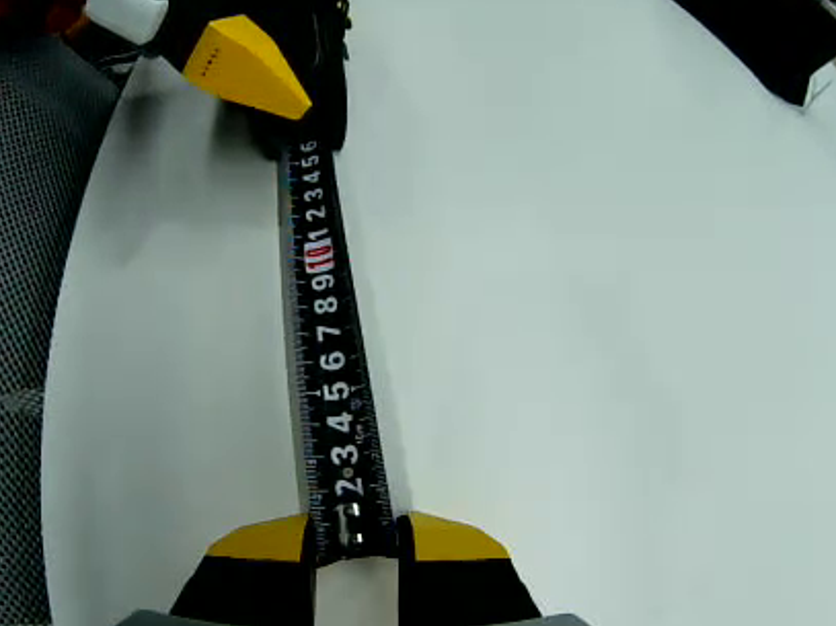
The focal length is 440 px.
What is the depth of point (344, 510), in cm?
10.7
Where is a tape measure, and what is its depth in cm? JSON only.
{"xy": [350, 516], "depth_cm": 10.6}
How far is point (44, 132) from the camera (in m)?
0.20
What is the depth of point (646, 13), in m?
0.27
